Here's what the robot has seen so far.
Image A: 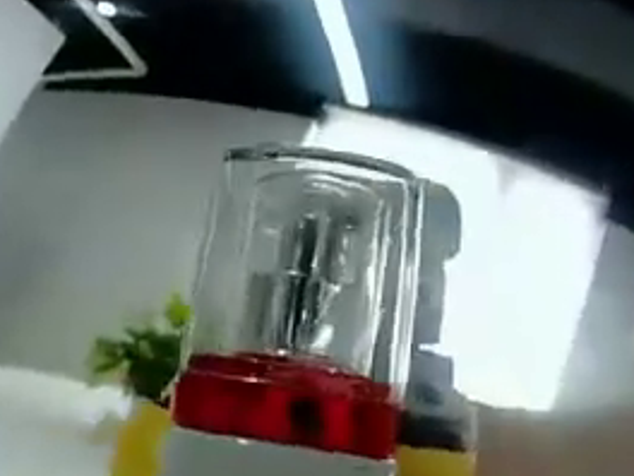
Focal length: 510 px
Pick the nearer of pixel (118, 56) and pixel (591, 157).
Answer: pixel (591, 157)
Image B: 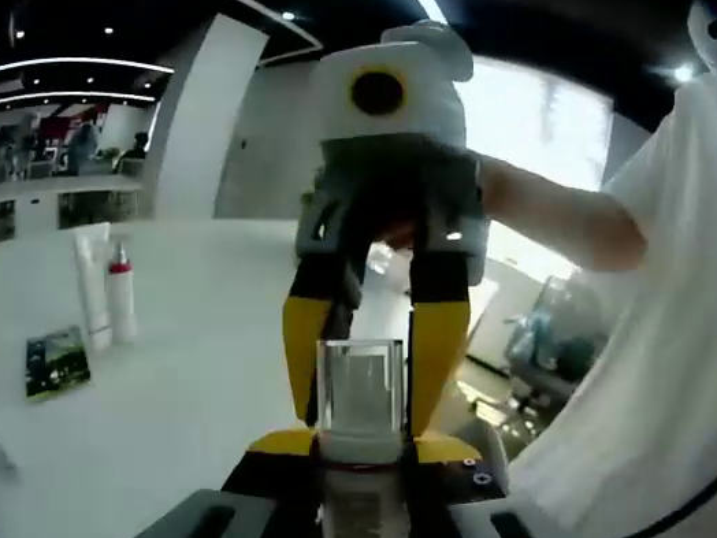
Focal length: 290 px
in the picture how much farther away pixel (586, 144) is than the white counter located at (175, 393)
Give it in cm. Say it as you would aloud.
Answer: one hundred thirty centimetres
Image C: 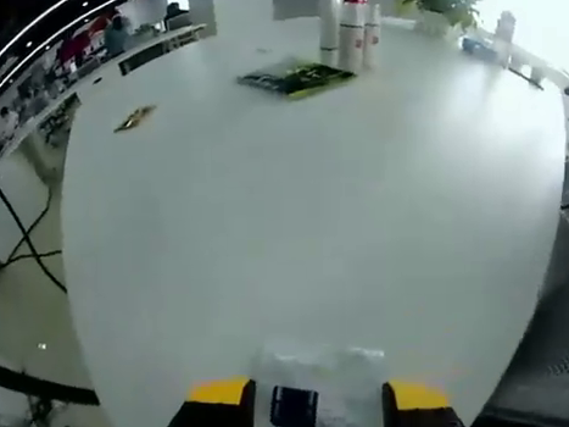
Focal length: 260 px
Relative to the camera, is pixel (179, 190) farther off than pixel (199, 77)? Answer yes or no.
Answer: no
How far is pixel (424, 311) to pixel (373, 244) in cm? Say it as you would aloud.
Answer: five centimetres
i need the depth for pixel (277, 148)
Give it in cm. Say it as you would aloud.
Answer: twenty-three centimetres
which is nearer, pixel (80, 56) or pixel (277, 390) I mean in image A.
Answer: pixel (277, 390)
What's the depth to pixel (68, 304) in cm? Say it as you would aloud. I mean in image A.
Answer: two hundred seventy-four centimetres
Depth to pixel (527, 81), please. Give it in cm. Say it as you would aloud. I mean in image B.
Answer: one hundred seventy-six centimetres
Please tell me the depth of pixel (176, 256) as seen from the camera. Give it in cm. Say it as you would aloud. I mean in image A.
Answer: two hundred seventy-seven centimetres
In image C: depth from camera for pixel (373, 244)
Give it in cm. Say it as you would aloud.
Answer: sixteen centimetres
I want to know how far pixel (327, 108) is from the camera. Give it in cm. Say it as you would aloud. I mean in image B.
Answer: twelve centimetres
